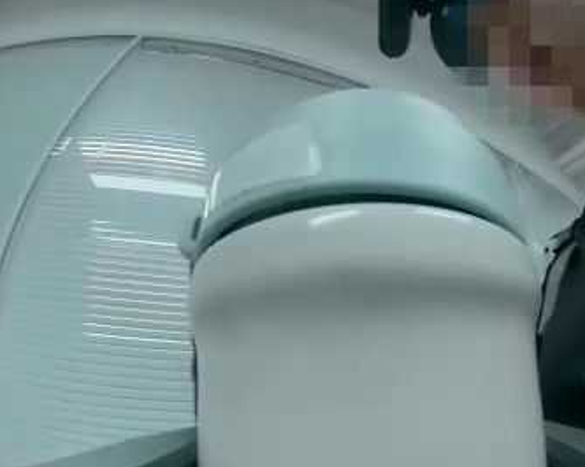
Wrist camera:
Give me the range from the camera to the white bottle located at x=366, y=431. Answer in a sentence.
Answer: Judging by eye, the white bottle located at x=366, y=431 is 0.039m from the camera.
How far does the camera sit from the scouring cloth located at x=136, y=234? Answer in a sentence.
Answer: This photo doesn't show any scouring cloth.
